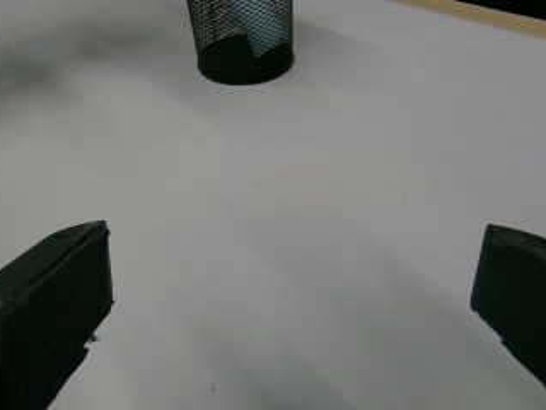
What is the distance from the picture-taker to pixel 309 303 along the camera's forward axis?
6.53 inches

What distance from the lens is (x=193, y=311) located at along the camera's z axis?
165 mm

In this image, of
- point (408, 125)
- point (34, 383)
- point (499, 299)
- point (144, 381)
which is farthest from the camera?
point (408, 125)

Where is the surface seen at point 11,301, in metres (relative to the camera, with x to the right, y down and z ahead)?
(-0.041, 0.015, 0.056)

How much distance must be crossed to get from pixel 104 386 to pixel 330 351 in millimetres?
92

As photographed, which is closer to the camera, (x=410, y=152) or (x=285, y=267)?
(x=285, y=267)

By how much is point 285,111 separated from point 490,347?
0.606 feet

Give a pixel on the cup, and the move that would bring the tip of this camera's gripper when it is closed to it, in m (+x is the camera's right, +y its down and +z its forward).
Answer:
[239, 40], offset (-0.028, -0.128, 0.160)

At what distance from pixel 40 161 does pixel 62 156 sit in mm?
15

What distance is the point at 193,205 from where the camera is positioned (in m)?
0.209

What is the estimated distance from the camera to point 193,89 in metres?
0.292

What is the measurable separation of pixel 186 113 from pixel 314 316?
0.586 feet

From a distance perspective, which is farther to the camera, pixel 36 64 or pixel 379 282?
pixel 36 64

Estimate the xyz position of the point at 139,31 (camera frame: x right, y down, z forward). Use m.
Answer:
(-0.138, -0.179, 0.374)

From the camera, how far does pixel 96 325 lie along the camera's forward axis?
0.264 feet

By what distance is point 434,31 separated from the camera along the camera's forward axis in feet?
1.111

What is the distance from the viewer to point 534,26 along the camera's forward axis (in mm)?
341

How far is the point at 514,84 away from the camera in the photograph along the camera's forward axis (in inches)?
10.80
